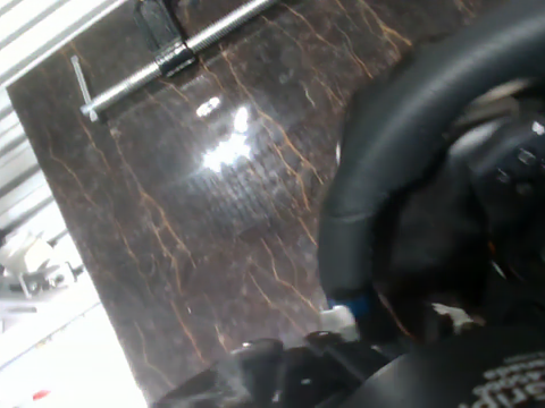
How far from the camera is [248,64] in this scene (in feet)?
1.76

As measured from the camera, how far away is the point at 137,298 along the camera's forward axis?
510 millimetres

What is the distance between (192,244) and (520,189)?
1.086 ft

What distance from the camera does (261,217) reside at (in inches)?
19.40

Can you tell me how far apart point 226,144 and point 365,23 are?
183 mm

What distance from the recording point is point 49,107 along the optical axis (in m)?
0.60

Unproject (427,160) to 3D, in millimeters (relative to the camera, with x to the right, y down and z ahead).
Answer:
(70, -20, 229)

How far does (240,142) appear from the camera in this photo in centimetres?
51.8

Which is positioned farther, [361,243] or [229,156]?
[229,156]

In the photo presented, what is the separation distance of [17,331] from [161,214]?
0.633ft

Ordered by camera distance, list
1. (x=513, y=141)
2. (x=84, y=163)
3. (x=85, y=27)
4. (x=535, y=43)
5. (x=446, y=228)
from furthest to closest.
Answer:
1. (x=85, y=27)
2. (x=84, y=163)
3. (x=446, y=228)
4. (x=513, y=141)
5. (x=535, y=43)

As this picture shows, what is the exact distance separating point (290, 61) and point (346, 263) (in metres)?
0.32

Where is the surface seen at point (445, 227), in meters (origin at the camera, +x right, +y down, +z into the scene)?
(0.113, 0.015, 0.331)

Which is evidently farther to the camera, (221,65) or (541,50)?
(221,65)

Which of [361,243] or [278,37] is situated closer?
[361,243]

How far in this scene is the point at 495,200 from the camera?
25.3 centimetres

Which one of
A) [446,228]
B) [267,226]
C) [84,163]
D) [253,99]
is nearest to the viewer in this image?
[446,228]

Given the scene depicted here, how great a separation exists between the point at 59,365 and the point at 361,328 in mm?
363

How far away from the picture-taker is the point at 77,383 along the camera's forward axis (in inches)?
20.15

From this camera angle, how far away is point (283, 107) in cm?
51.3

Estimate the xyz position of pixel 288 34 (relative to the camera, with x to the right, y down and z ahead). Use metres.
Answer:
(0.017, -0.174, 0.530)

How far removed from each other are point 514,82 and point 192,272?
362mm

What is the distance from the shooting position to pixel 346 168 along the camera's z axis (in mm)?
228
